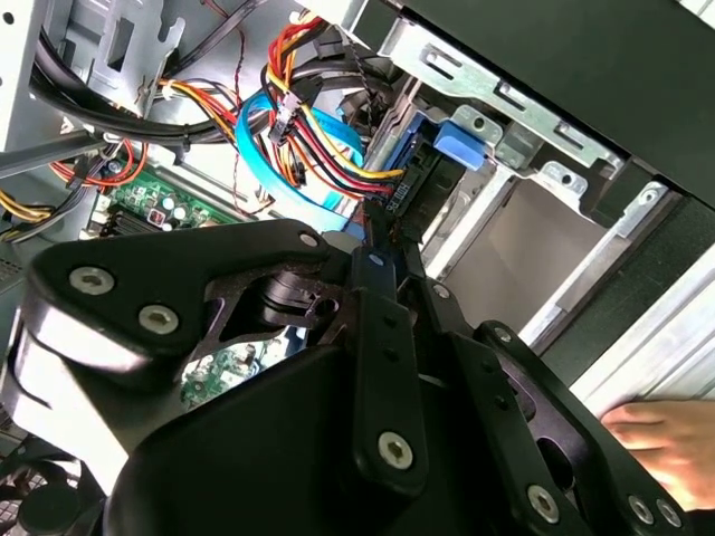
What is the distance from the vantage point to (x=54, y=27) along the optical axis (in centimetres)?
26.0

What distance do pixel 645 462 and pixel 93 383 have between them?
0.415 m

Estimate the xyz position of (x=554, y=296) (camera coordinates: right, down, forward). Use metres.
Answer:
(0.072, 0.011, 0.159)

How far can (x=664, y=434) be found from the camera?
1.151ft

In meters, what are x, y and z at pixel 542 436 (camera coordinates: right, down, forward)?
(0.043, 0.039, 0.100)

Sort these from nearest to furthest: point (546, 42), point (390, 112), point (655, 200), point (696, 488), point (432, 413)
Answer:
point (432, 413), point (546, 42), point (655, 200), point (390, 112), point (696, 488)

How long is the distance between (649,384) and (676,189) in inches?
12.25

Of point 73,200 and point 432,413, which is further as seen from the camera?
point 73,200

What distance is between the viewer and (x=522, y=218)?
10.30 inches

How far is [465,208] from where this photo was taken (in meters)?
0.165

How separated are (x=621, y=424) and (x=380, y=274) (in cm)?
35.6

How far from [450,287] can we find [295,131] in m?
0.201

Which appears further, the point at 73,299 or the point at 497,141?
the point at 497,141

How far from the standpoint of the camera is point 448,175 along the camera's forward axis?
156mm

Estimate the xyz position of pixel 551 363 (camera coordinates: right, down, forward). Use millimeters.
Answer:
(72, 36, 162)

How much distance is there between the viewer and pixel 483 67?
0.417 ft

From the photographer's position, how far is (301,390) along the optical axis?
0.078m

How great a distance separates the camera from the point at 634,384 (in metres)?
0.378

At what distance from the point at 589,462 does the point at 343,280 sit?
67 mm

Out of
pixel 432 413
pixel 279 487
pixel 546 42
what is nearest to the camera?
pixel 279 487

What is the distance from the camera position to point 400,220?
6.26 inches

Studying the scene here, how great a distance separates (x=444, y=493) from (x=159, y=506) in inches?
1.67

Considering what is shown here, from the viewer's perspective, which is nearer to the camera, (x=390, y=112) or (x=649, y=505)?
(x=649, y=505)
